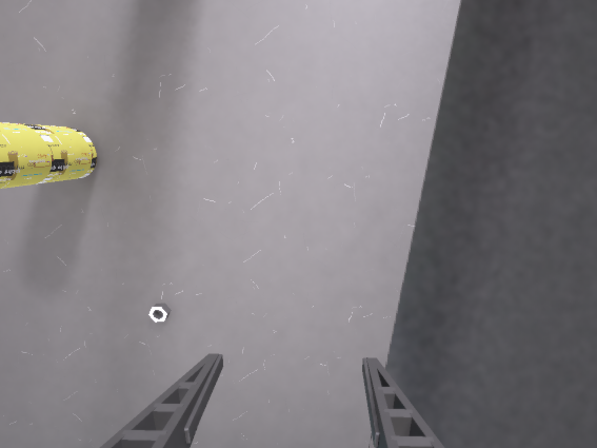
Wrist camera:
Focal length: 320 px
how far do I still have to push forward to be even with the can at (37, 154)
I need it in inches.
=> 6.9
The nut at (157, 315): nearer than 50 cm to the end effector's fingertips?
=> Yes.
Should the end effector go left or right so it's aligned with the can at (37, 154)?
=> left
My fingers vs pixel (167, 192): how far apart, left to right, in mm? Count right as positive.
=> -162
